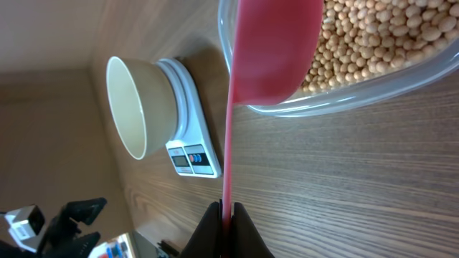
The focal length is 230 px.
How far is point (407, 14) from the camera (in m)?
0.130
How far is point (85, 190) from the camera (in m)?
1.003
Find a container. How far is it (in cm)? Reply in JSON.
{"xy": [368, 92], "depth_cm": 12.6}
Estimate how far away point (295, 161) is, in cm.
26.5
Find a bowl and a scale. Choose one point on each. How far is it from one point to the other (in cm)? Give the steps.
Bowl: pixel (142, 102), depth ≈ 31.0 cm
Scale: pixel (190, 147), depth ≈ 40.5 cm
Offset in the image plane ≈ 8.4 cm
Depth offset = 40.5 − 31.0 = 9.5 cm
Total distance = √(offset in the image plane² + depth offset²) = √(8.4² + 9.5²) = 12.7 cm
